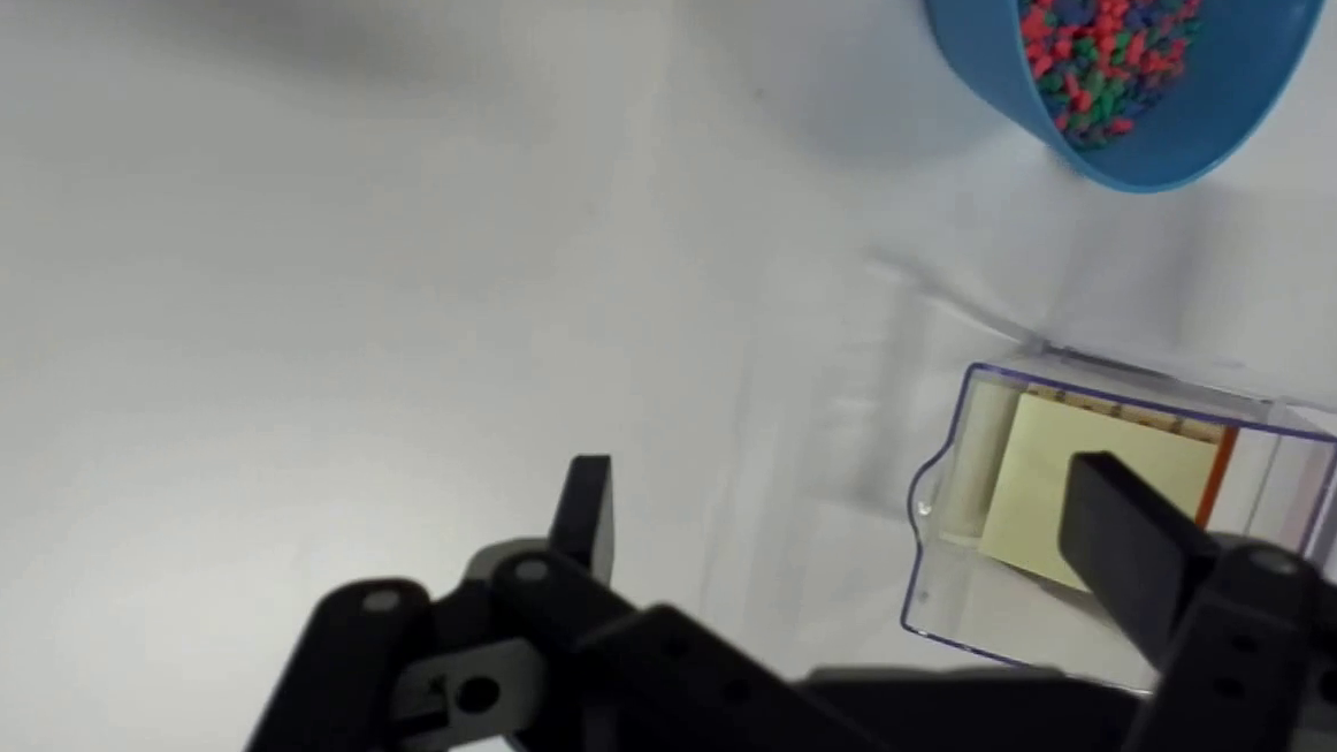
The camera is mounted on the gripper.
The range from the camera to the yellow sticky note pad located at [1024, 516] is 37.2 centimetres.
